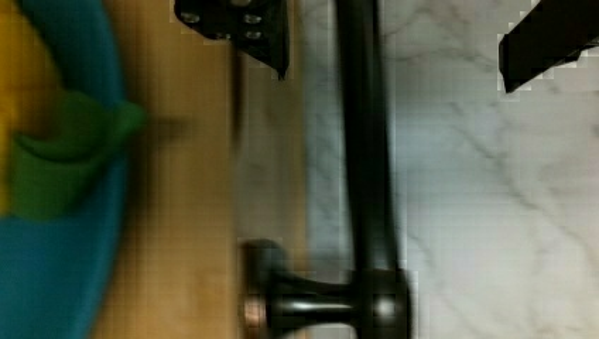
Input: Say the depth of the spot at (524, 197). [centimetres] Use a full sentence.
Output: The spot at (524, 197) appears at a camera distance of 25.3 centimetres.
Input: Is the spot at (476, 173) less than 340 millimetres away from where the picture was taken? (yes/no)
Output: Yes
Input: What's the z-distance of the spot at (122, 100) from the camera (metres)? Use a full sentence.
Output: From the lens, the spot at (122, 100) is about 0.141 metres away.
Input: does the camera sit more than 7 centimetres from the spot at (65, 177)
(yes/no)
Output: Yes
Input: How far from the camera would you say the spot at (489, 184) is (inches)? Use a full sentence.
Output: Seen from the camera, the spot at (489, 184) lies at a depth of 10.2 inches.
